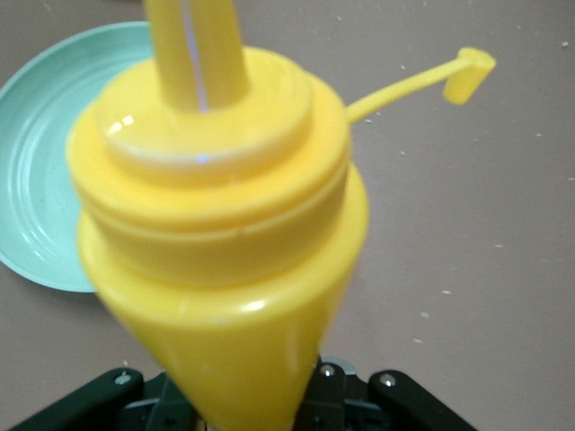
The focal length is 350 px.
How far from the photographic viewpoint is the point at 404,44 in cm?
27.2

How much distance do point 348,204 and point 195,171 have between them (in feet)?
0.522

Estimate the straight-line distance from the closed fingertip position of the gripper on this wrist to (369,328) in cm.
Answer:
7.4

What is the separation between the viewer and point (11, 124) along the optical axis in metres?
0.248

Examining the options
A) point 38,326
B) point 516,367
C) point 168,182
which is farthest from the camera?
point 38,326

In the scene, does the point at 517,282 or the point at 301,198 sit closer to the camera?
the point at 301,198

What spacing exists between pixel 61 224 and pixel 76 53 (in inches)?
5.23

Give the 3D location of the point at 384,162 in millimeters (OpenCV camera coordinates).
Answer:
(66, -38, 241)

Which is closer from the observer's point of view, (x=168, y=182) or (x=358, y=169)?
(x=168, y=182)

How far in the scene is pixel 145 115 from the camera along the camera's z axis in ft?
0.263

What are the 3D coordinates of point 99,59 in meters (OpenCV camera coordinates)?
(-0.148, -0.122, 0.267)

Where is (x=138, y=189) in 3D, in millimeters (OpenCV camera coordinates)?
(-32, -6, 74)

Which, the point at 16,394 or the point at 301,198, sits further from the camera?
the point at 16,394

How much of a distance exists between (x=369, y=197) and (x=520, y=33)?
18.6 cm

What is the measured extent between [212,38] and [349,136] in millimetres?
178

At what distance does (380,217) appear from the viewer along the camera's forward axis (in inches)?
9.02

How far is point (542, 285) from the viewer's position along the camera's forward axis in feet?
0.689

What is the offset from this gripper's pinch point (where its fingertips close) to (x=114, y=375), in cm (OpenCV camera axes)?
(-4.5, -0.9, -5.3)

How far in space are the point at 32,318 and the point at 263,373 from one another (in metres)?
0.205

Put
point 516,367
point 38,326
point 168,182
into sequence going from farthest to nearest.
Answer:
point 38,326 → point 516,367 → point 168,182

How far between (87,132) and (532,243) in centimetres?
24.6

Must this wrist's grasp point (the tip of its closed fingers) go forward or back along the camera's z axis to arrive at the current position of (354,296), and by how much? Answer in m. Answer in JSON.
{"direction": "forward", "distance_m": 0.050}

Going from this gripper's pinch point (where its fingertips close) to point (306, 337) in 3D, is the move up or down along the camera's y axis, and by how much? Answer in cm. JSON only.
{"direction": "up", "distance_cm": 1.9}

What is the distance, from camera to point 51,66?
258 millimetres

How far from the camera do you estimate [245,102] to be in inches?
3.32

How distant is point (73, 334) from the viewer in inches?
8.51

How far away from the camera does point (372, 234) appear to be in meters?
0.225
